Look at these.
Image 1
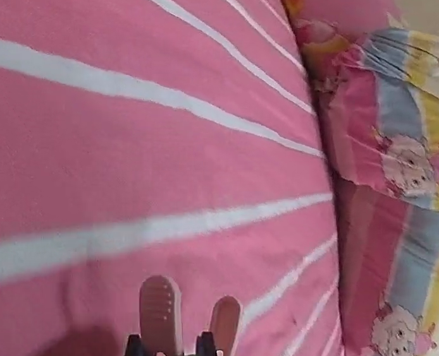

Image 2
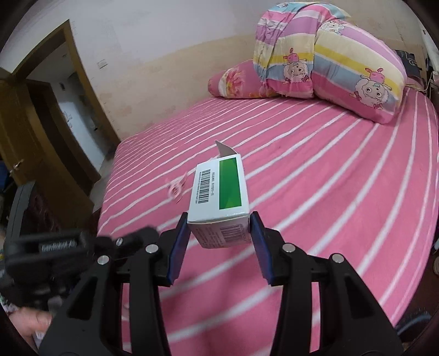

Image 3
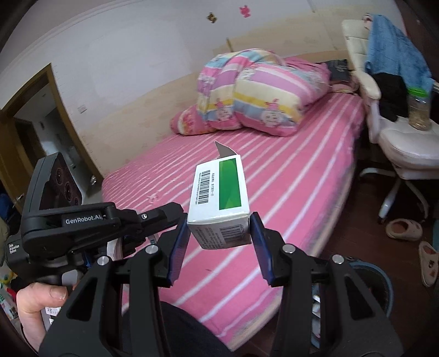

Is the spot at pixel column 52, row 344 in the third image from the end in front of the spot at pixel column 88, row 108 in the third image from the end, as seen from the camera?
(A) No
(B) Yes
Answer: (B)
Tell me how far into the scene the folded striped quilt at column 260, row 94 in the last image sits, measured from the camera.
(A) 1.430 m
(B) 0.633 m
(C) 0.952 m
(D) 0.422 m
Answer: (B)
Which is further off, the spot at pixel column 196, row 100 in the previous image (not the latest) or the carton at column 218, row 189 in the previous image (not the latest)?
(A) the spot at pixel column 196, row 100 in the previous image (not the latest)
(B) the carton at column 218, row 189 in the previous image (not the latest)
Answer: (A)
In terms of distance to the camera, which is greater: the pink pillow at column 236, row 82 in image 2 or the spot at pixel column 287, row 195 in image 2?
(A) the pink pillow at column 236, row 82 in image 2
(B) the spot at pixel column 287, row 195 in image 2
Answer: (A)
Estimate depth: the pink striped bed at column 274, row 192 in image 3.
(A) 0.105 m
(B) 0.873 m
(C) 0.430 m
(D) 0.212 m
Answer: (C)
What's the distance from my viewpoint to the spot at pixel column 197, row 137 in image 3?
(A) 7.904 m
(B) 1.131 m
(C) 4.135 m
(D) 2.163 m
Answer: (B)
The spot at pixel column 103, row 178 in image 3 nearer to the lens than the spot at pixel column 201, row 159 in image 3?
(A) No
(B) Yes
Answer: (A)
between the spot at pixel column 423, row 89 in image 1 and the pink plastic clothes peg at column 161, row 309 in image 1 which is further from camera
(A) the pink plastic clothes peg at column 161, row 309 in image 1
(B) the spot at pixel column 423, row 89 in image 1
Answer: (B)
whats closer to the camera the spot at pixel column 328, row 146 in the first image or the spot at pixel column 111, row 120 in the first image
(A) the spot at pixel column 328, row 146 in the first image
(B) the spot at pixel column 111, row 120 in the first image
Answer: (B)
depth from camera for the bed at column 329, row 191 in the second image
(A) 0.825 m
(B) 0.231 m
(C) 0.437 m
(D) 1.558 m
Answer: (B)
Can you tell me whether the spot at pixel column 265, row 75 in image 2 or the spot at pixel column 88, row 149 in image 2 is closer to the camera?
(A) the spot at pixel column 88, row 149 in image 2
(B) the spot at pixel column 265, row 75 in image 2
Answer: (B)
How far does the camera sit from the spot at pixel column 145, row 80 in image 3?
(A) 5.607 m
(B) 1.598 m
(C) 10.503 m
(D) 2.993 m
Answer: (B)
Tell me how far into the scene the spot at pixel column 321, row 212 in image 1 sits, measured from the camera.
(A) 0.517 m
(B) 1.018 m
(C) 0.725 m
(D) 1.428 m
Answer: (A)
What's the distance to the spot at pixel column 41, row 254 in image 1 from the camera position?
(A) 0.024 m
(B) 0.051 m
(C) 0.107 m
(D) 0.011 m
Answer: (C)
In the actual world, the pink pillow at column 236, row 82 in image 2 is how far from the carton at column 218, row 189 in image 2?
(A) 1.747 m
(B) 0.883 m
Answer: (B)
